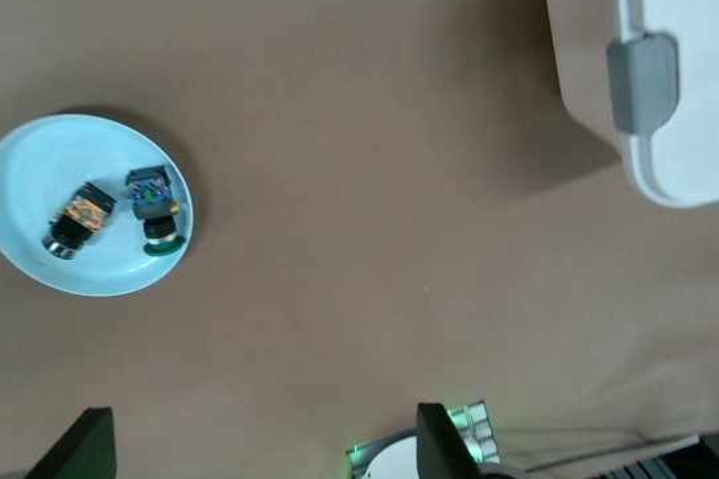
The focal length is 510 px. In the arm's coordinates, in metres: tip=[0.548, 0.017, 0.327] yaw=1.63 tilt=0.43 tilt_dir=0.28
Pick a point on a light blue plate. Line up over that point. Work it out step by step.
Light blue plate: at (42, 161)
Going straight down, the gripper lands at: (250, 110)
Error right in the image: about -0.188 m
Error up in the image: about -0.036 m
Image right, in the arm's axes = (cos(yaw), sin(yaw)) = (cos(1.63), sin(1.63)) = (-0.059, 0.998)
Image up, in the arm's axes = (-sin(yaw), cos(yaw)) = (-0.998, -0.059)
Move = error right * image right + error up * image up = -0.188 * (-0.059, 0.998) + (-0.036) * (-0.998, -0.059) = (0.047, -0.186) m
Target = tip + move = (0.548, 0.017) + (0.047, -0.186) = (0.595, -0.169) m
Distance to move = sqrt(0.047^2 + (-0.186)^2) = 0.192 m
Lined up to begin with (within 0.02 m)? 0.192 >= 0.02, so no
